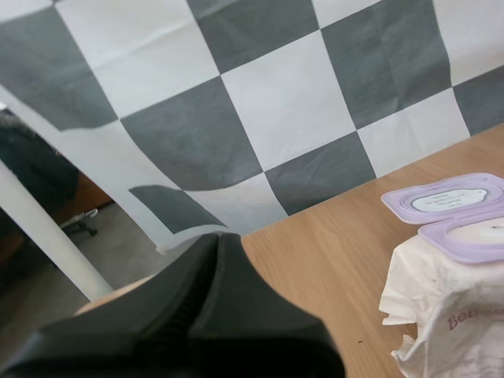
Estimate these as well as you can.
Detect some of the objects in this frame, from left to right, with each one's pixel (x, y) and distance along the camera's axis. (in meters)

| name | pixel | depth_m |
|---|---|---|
| white metal pole | [16, 200] | 0.430 |
| black and white checkered sheet | [195, 117] | 0.445 |
| wet wipes pack | [446, 279] | 0.194 |

